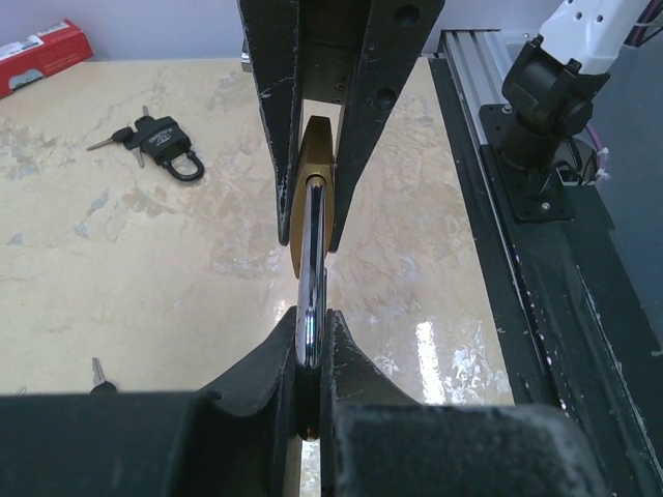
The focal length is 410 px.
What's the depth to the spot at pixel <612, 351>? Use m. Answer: Maybe 0.383 meters.
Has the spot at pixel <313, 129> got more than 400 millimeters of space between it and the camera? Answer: Nope.
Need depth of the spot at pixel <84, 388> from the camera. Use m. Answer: Around 0.369 meters.
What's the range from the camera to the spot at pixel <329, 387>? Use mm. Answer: 80 millimeters.
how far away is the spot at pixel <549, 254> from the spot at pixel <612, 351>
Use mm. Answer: approx 115 millimeters
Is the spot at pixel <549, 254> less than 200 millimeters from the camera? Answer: Nope.
